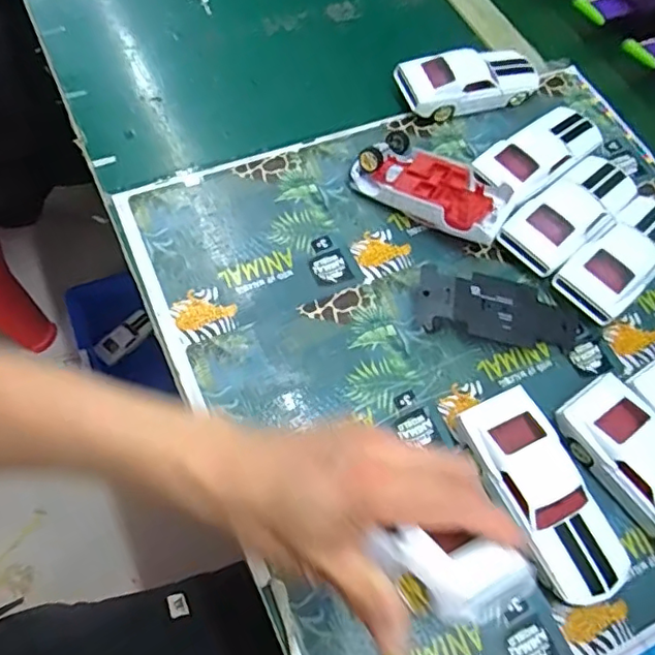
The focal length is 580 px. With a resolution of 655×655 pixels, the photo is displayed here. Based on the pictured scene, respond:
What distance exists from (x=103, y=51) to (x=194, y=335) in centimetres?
30.8

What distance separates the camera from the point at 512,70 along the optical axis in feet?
1.734

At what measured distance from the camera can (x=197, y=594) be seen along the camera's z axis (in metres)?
0.548

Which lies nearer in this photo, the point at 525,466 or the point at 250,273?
the point at 525,466

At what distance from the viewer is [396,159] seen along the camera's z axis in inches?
18.87

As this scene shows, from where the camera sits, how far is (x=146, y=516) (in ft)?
3.619

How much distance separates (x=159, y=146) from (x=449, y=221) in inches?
9.83

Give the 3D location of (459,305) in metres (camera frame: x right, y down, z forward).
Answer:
(0.095, -0.016, 0.419)

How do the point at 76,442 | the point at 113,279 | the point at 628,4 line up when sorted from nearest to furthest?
the point at 76,442 → the point at 628,4 → the point at 113,279

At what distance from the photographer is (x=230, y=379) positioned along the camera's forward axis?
40.1 cm

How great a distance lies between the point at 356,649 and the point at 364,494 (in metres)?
0.128

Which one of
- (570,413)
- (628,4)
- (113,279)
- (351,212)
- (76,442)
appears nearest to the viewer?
(76,442)

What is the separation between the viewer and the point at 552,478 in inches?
13.87

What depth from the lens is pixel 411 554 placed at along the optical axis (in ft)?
0.878

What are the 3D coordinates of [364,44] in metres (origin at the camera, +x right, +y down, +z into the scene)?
(0.035, -0.271, 0.560)

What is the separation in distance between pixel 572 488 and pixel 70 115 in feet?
1.582

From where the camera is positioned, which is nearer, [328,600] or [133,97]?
[328,600]

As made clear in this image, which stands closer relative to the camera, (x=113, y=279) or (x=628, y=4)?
(x=628, y=4)

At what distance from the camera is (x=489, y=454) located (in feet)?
1.184

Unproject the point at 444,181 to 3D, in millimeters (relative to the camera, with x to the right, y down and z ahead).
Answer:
(92, -115, 457)

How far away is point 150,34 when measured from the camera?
0.554 metres

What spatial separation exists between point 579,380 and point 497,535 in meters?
0.188

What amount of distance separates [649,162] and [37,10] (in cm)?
58.2
